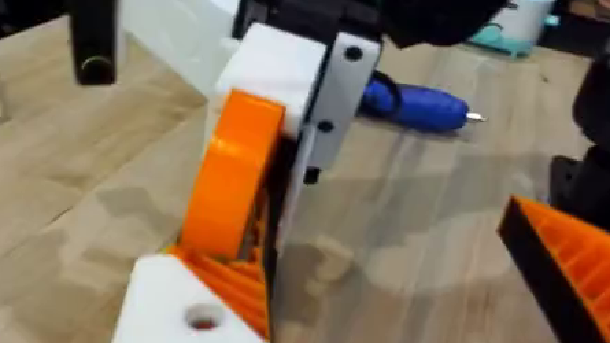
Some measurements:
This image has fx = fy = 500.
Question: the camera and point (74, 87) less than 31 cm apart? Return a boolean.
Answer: false

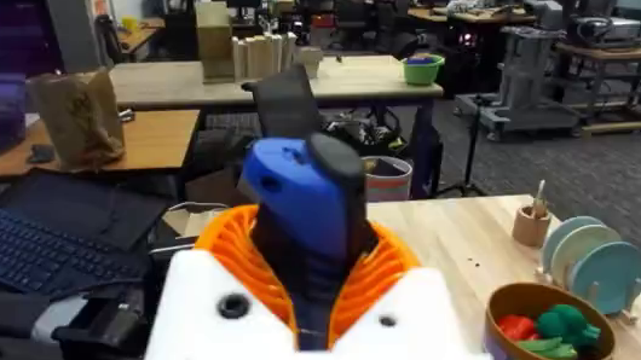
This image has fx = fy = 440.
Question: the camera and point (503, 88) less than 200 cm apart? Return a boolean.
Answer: false

